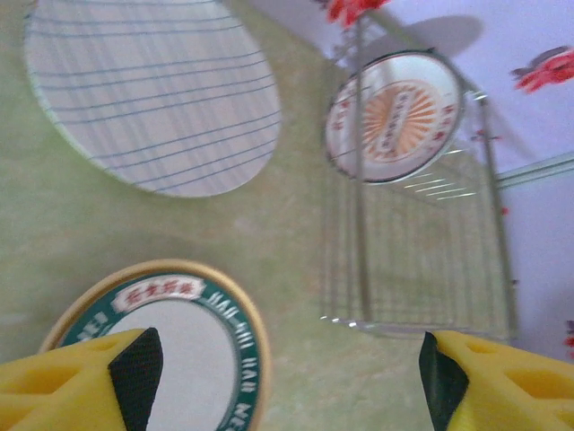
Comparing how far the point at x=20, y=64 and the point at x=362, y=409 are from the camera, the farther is the point at x=362, y=409.
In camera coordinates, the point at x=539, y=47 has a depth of 50 centimeters.
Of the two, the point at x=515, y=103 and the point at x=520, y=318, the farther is the point at x=520, y=318.
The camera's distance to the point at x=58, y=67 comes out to 30 centimeters.
